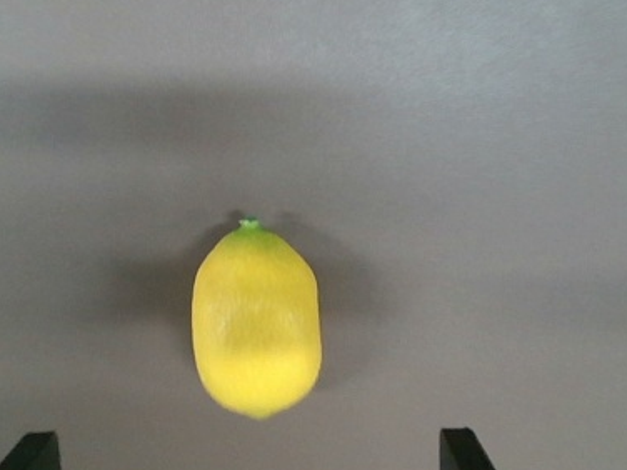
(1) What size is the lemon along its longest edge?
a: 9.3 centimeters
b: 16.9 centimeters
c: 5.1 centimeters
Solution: a
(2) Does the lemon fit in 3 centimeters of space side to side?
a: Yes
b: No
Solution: b
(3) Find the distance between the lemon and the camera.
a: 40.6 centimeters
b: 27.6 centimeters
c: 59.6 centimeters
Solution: b
